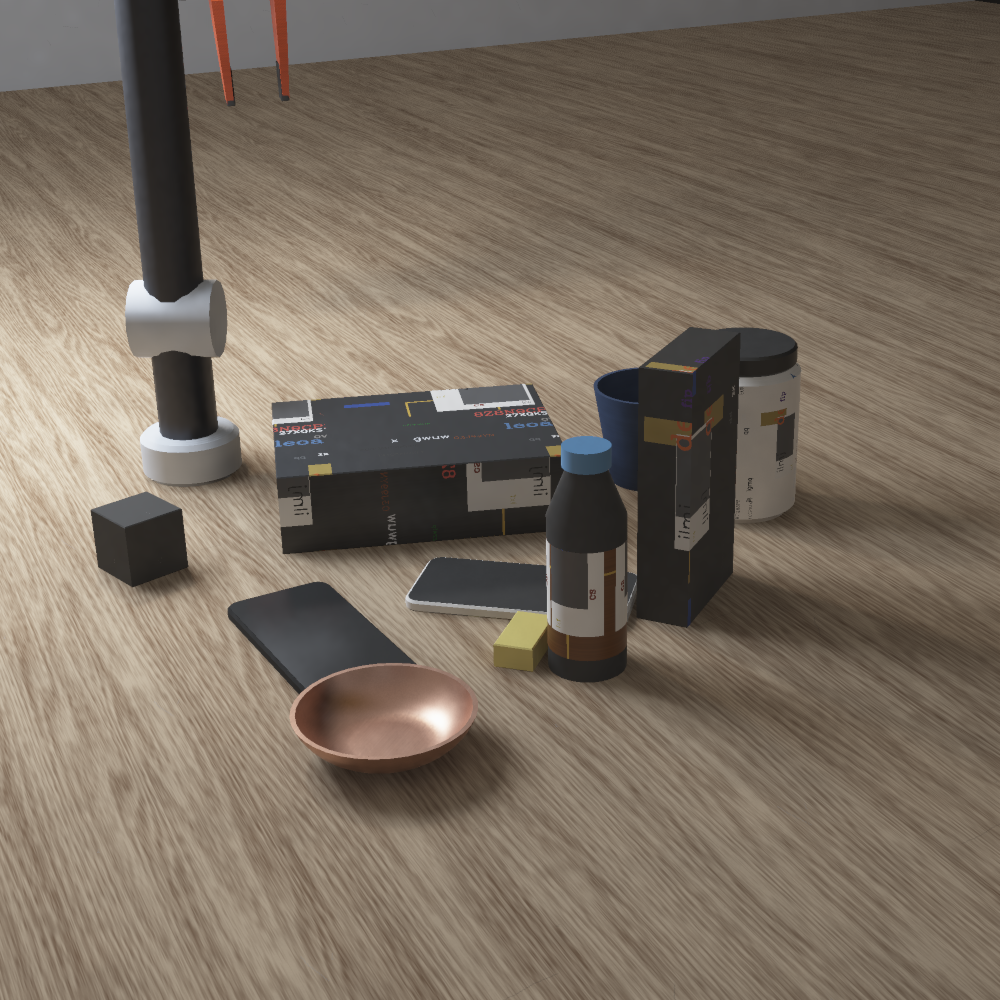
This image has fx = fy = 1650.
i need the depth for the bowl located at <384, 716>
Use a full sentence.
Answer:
The z-distance from the camera to the bowl located at <384, 716> is 38.4 inches.
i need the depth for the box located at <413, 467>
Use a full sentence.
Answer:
The box located at <413, 467> is at a depth of 46.7 inches.
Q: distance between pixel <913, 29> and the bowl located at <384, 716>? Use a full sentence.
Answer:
The straight-line distance between pixel <913, 29> and the bowl located at <384, 716> is 121.3 inches.
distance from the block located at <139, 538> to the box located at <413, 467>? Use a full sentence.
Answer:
distance from the block located at <139, 538> to the box located at <413, 467> is roughly 7.8 inches
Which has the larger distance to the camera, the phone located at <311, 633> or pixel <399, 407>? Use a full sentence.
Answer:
Between the phone located at <311, 633> and pixel <399, 407>, the object deeper in the scene is pixel <399, 407>.
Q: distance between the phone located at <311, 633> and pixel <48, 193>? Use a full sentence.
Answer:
Measured in 3D, the distance from the phone located at <311, 633> to pixel <48, 193> is 57.6 inches.
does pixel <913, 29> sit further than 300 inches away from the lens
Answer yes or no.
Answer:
No
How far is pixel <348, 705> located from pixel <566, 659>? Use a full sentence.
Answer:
Pixel <566, 659> lies at a distance from pixel <348, 705> of about 5.4 inches.
